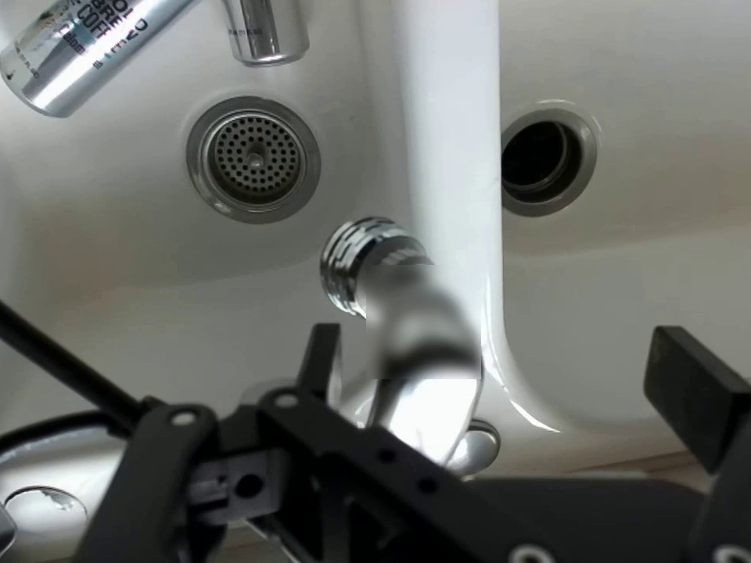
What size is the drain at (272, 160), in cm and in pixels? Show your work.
Physical span ≈ 11.5 cm
Edges: (187, 160), (319, 160)
Span in pixels = 319 - 187 = 132 px
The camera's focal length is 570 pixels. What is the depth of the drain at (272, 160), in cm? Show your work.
Distance from the camera = focal length * physical span / span in pixels = 570 * 11.5 / 132 = 49.7 cm
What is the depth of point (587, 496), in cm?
9.1
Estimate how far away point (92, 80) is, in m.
0.415
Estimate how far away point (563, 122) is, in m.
0.579
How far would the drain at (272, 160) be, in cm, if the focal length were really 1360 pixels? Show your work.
Distance from the camera = focal length * physical span / span in pixels = 1360 * 11.5 / 132 = 118.5 cm
